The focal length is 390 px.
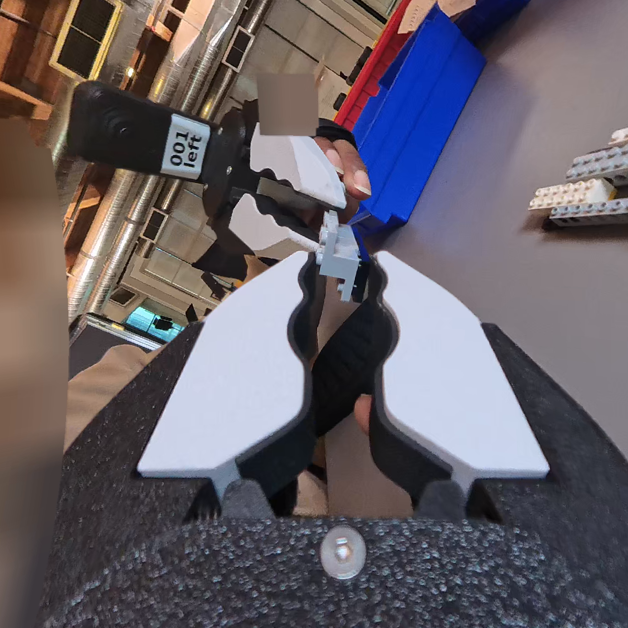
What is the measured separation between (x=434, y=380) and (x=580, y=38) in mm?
390

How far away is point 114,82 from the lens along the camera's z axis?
3.35 m

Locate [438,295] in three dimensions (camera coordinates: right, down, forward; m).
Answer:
(0.035, -0.006, 0.102)

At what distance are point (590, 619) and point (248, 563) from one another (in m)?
0.04

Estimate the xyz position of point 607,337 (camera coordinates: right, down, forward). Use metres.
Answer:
(0.135, 0.010, 0.166)

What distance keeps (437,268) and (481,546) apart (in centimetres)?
32.2

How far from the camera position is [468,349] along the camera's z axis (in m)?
0.09

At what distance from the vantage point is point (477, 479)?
6.3 cm

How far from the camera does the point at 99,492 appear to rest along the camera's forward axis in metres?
0.07

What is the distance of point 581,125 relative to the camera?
244 millimetres

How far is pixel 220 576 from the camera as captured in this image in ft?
0.17

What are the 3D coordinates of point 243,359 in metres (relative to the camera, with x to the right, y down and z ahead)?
(-0.014, 0.009, 0.087)

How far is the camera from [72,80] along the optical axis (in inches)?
124.10

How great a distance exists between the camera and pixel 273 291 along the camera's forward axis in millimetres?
107

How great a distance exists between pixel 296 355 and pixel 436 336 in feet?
0.11

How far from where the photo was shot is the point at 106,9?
2.89 m

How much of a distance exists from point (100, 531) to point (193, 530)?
0.050 feet
